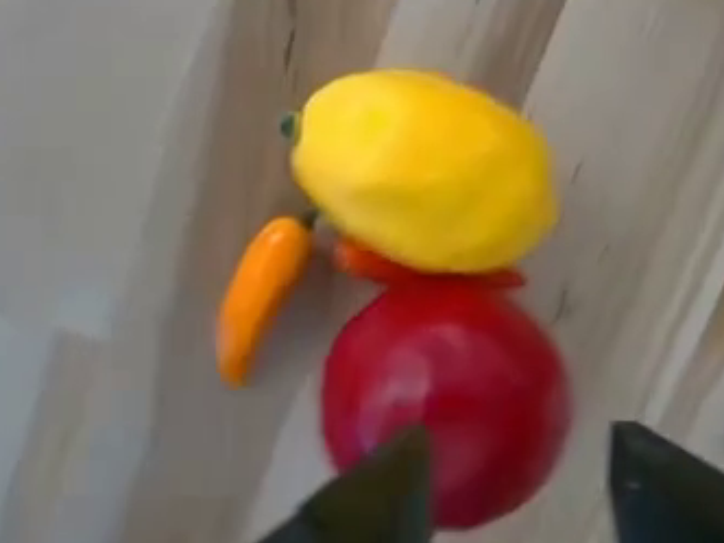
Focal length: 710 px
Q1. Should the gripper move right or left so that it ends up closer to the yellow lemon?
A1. left

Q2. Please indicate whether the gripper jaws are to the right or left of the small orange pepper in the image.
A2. right

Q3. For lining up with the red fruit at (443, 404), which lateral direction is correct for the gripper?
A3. left

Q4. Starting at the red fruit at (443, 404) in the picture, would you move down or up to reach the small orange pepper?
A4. up

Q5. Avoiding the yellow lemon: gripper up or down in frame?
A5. down

